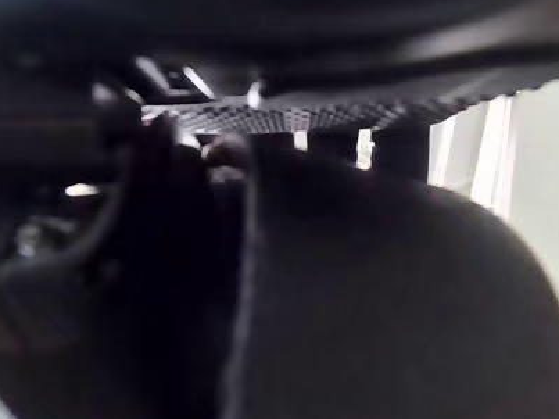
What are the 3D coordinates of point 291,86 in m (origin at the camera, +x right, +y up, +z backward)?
(0.002, 0.018, -0.061)

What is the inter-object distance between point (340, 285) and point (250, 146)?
3.3 centimetres

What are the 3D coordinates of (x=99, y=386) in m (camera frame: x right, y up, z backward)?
(-0.028, -0.027, -0.064)

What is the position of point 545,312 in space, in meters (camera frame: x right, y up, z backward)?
(0.043, -0.017, -0.069)

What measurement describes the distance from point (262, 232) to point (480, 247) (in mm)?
37

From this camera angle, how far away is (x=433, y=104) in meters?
0.073

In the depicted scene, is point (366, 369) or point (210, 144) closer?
point (366, 369)

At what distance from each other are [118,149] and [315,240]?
3.2 cm

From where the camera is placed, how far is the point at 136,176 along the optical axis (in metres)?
0.060

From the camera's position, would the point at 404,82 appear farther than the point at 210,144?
No

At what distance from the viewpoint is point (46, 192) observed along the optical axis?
61 millimetres

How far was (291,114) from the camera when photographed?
77 millimetres

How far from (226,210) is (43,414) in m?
0.044

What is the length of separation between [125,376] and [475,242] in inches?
2.40

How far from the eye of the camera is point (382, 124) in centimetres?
9.3

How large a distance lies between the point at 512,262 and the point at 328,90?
0.043 metres

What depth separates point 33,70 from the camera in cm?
5.6

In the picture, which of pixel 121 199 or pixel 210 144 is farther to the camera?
pixel 210 144

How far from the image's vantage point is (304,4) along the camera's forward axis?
0.053 m

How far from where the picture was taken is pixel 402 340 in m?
0.059

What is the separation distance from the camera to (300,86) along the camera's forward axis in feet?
0.202
